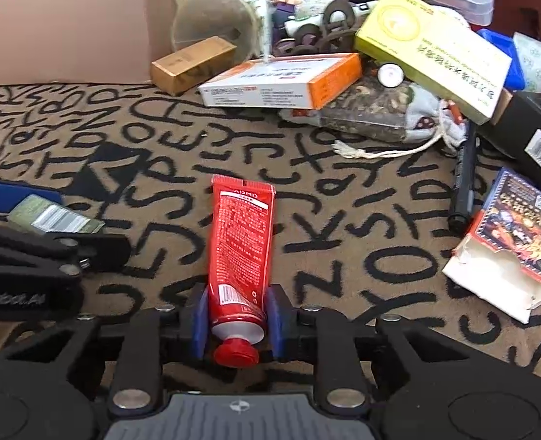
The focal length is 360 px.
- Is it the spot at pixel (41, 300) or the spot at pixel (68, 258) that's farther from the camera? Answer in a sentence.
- Depth comparison of the spot at pixel (41, 300) and the spot at pixel (68, 258): the farther is the spot at pixel (68, 258).
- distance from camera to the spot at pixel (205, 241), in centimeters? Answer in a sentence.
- From the lens, the spot at pixel (205, 241) is about 19.2 centimetres away.
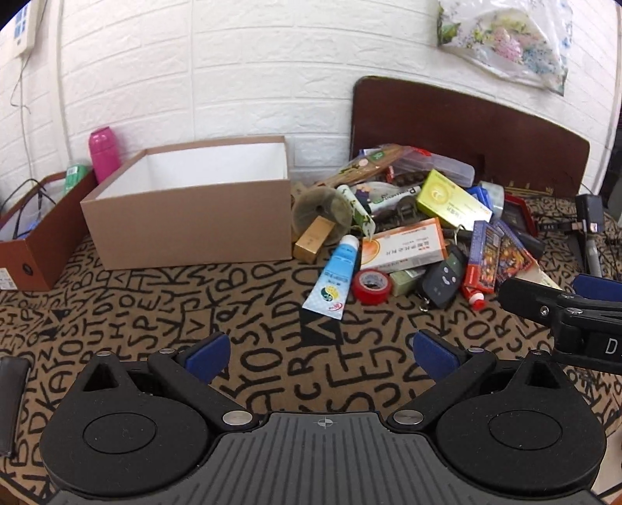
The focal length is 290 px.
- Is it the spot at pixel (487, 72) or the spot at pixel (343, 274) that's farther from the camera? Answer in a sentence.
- Depth comparison of the spot at pixel (487, 72) and the spot at pixel (343, 274): the farther is the spot at pixel (487, 72).
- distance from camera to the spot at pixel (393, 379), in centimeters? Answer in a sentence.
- From the lens, the spot at pixel (393, 379) is about 26.5 centimetres away.
